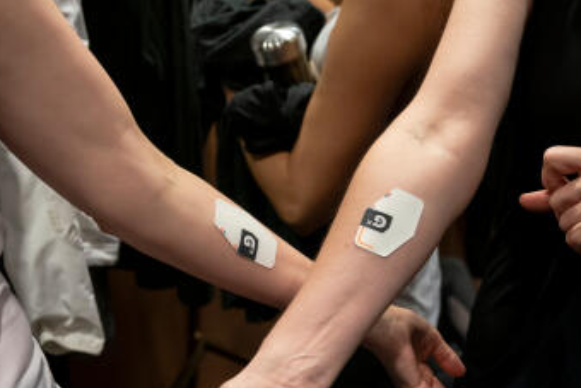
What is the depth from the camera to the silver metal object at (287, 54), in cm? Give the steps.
Edge pixels: (253, 33), (314, 81)
Real span parallel to the image plane ≈ 13.8 cm
Apparent span = √((314 - 253)² + (81 - 33)²) = 78 px
Focal length ≈ 650 px
Depth = focal length × real span / apparent span = 650 × 13.8 / 78 = 115.0 cm
